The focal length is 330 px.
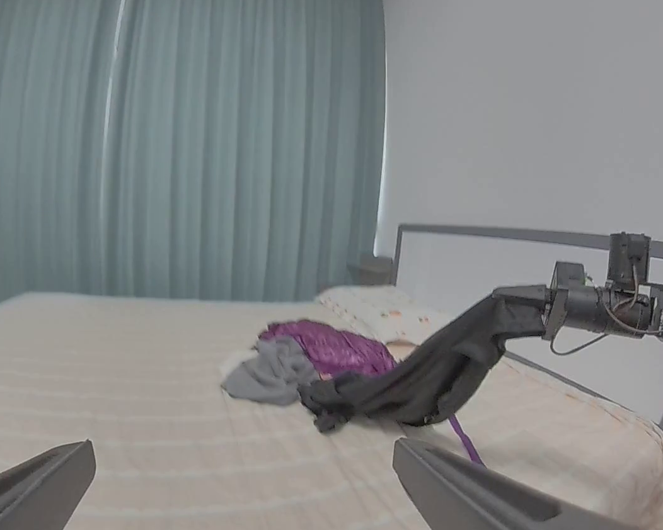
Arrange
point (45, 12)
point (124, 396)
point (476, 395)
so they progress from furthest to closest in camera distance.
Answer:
point (45, 12) > point (476, 395) > point (124, 396)

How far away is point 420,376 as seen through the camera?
533 millimetres

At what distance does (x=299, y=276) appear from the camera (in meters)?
2.036

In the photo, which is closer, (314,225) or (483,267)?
(483,267)

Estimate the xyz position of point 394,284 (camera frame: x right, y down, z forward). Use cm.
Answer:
(35.7, 10.4, 186.8)

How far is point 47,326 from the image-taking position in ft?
2.734

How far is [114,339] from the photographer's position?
0.841 m

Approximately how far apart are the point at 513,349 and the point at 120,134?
214.1cm

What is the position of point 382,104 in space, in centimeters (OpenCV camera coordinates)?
(37.3, -105.6, 210.4)

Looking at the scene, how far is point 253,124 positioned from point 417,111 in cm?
93.6

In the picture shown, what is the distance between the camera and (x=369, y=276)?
2.040m

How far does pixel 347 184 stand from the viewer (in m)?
2.082

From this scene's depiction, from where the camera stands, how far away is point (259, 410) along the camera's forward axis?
2.042ft

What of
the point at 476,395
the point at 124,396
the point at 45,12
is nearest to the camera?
the point at 124,396

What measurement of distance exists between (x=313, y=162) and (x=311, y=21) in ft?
3.138

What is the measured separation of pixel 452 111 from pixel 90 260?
6.840ft

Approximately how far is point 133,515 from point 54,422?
10.84 inches

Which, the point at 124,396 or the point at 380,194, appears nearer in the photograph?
the point at 124,396

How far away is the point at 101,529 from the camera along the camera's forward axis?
0.832 ft

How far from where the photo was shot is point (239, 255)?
1.871 m

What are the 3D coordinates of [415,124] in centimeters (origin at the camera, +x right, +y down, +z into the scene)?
(49.0, -78.0, 180.9)

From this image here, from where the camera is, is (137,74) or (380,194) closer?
(137,74)

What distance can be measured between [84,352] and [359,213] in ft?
5.772
